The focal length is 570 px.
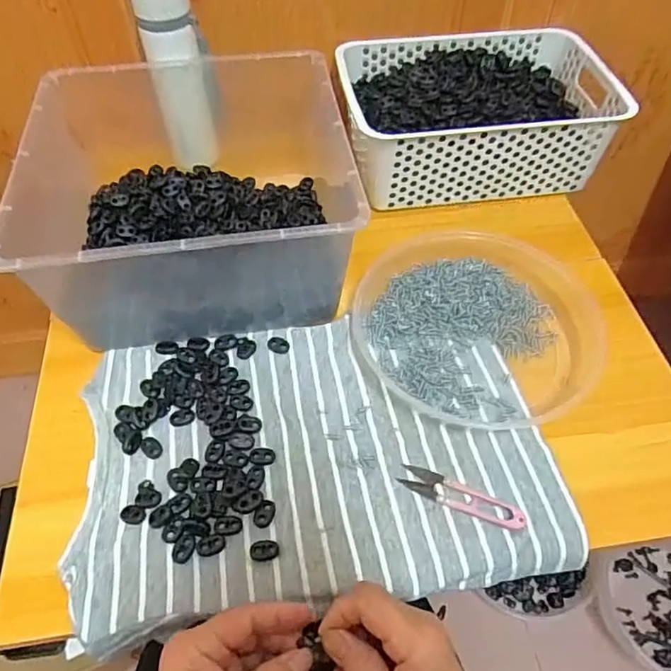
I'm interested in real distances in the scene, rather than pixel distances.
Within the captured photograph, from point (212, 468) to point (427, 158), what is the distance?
390 millimetres

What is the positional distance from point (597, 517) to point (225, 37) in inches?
26.75

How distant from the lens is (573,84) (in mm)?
721

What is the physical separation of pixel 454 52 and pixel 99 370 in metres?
0.565

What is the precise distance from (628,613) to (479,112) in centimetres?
76.1

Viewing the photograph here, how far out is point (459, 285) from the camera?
58.5cm

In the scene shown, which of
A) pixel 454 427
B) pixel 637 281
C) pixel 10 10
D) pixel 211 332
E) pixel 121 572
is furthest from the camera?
pixel 637 281

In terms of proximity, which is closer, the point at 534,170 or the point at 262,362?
the point at 262,362

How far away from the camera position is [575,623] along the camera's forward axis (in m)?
0.864

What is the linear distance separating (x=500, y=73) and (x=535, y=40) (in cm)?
7.8

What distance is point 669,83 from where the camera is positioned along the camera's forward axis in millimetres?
825

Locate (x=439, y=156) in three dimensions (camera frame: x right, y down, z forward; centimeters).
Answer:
(11.3, -19.5, 61.6)

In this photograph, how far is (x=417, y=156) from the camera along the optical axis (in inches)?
24.05

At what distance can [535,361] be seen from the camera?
21.46 inches

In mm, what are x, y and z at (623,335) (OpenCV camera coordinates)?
(296, 0, 582)

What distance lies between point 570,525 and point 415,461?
5.11 inches

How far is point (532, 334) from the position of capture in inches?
22.13

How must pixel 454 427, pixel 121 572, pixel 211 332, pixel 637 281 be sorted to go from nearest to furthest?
pixel 121 572 → pixel 454 427 → pixel 211 332 → pixel 637 281

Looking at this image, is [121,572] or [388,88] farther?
[388,88]

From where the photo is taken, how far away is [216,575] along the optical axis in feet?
1.398

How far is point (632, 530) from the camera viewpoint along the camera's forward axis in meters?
0.550

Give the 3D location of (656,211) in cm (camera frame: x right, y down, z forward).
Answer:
(65.3, -25.1, 115.3)
